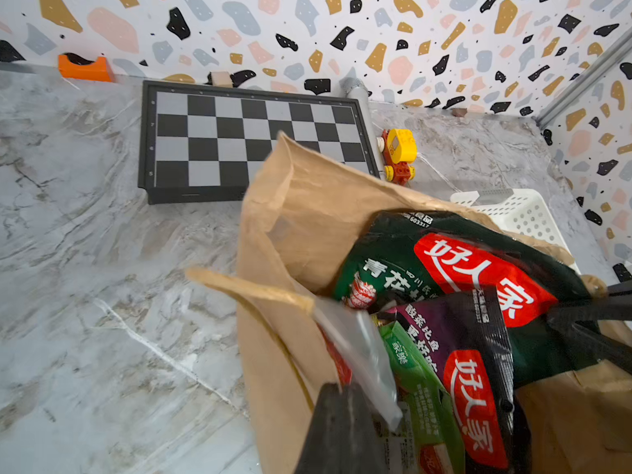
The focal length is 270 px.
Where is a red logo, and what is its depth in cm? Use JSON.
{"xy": [461, 268], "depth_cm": 19.2}
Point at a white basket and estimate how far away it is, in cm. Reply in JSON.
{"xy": [519, 215], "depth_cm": 54.7}
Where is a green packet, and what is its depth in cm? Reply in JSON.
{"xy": [420, 256], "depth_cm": 19.5}
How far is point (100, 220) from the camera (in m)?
0.363
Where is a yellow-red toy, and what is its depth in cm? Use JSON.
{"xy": [396, 141], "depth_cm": 49.7}
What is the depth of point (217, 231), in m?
0.401
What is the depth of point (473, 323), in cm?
17.7
